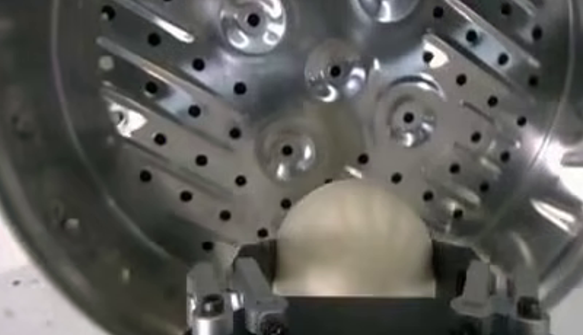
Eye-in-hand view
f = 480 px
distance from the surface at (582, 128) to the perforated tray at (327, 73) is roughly 14 centimeters
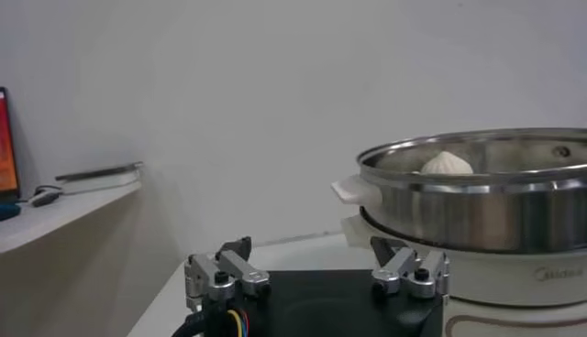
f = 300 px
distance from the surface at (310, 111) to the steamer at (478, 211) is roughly 46 centimeters
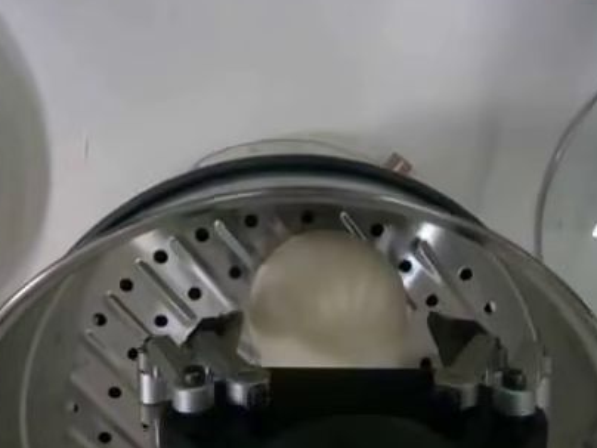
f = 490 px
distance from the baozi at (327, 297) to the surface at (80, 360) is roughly 13 centimeters
